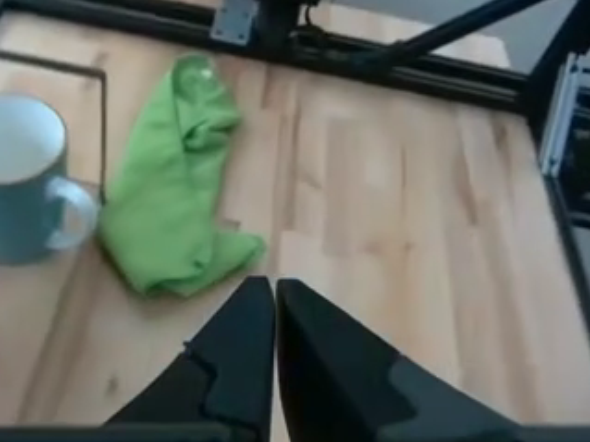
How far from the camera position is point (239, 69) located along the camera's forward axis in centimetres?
79.9

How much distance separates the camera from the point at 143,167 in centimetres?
64.0

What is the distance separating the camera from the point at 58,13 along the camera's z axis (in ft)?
2.462

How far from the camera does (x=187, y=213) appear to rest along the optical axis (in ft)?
2.030

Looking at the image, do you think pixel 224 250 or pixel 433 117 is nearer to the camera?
pixel 224 250

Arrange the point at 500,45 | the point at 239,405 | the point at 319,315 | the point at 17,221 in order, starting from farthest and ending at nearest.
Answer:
the point at 500,45, the point at 17,221, the point at 319,315, the point at 239,405

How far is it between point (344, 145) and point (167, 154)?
23.6 centimetres

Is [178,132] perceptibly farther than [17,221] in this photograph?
Yes

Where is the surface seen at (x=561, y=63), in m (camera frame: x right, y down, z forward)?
(0.329, -0.198, 0.785)

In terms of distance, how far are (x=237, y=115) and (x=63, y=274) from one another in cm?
28.6

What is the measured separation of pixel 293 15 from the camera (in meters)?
0.748

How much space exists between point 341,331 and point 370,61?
0.765 m

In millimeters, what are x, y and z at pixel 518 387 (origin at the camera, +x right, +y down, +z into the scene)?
(213, 160, 613)

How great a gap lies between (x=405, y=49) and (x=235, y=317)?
30.59 inches

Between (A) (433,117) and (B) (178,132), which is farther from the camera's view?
(A) (433,117)

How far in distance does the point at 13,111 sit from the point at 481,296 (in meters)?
0.504

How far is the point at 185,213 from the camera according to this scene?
24.33 inches

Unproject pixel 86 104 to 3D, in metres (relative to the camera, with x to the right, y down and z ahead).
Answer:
(-0.249, -0.138, 0.682)

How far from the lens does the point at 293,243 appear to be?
652 millimetres

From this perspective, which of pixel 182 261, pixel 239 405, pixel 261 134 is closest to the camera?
pixel 239 405

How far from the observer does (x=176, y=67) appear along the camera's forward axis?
723mm

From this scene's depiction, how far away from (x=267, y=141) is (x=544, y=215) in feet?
1.161

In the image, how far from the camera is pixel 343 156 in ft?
2.487
